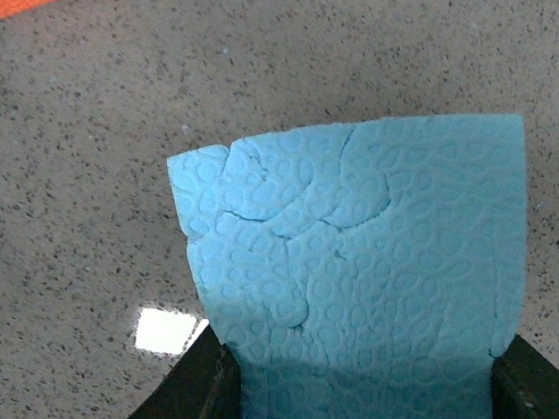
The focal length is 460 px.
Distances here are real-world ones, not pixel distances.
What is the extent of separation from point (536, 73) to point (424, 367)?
0.216 m

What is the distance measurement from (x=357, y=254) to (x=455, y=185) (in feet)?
0.065

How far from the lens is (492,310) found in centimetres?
7.2

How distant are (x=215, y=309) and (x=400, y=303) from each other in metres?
0.031

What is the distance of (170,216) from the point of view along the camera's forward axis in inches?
8.84

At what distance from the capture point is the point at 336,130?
0.076 metres

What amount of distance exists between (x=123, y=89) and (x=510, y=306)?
0.679 feet

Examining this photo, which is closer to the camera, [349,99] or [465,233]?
[465,233]

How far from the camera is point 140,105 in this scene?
22.7 centimetres

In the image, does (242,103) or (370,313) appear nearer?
(370,313)

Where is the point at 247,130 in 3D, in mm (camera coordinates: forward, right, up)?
(228, -16, 40)

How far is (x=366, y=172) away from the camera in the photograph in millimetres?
74

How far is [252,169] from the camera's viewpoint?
7.7 cm

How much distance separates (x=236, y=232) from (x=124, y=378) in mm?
176

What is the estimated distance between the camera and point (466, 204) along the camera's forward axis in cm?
7.2

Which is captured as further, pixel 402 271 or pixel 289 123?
pixel 289 123

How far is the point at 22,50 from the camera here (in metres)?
0.226

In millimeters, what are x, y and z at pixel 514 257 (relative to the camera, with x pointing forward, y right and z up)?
(72, 39, -8)

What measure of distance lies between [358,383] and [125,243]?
0.174 m

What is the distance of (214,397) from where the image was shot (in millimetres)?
67

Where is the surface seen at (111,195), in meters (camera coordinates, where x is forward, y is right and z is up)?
(0.224, -0.081, 0.007)
